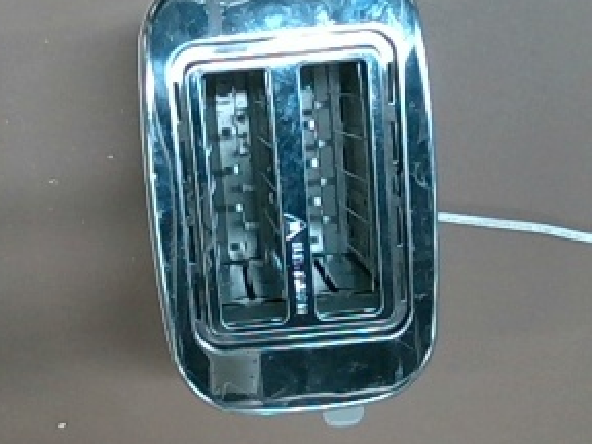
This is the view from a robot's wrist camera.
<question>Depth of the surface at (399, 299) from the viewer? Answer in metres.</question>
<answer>0.444 m</answer>
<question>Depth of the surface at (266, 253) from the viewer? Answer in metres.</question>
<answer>0.501 m</answer>
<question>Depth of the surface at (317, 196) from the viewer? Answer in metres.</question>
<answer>0.482 m</answer>
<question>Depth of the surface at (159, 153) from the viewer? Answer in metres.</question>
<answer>0.411 m</answer>
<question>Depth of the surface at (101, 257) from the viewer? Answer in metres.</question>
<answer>0.597 m</answer>
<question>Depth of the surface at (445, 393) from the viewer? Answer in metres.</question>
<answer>0.645 m</answer>
